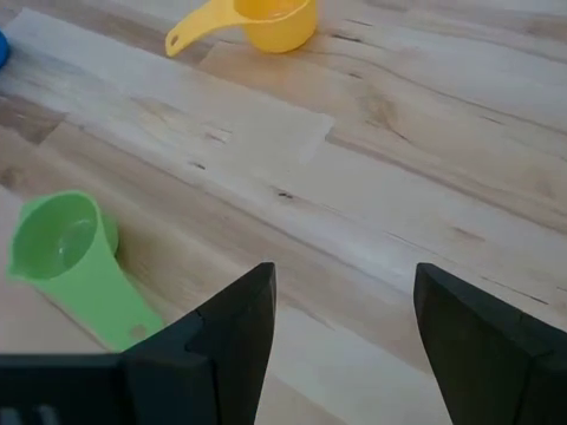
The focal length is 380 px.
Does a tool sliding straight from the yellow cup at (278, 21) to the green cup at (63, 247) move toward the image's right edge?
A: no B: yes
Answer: A
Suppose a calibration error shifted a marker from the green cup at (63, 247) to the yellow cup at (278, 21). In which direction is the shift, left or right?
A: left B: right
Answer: B
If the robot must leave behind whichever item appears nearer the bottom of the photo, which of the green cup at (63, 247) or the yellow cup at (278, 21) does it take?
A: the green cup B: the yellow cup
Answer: B
